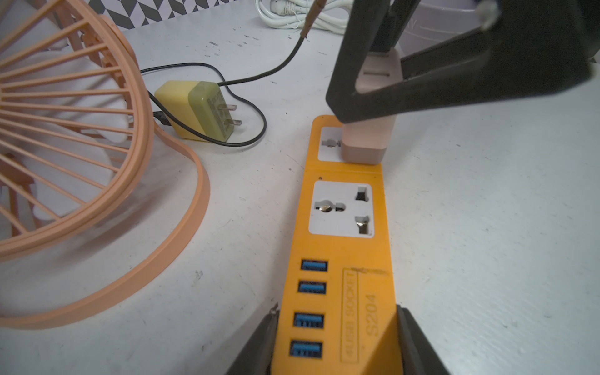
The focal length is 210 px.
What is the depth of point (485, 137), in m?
0.195
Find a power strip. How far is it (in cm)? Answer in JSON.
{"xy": [338, 323], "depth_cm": 8.7}
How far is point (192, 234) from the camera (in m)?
0.147
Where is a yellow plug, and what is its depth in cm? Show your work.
Pixel: (192, 99)
Endpoints: (184, 123), (217, 85)
Apparent span = √((217 − 184)² + (123 − 85)²) = 50 px
True span ≈ 4.4 cm
Distance from the camera = focal length × true span / apparent span = 210 × 4.4 / 50 = 18.5 cm
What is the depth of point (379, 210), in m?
0.116
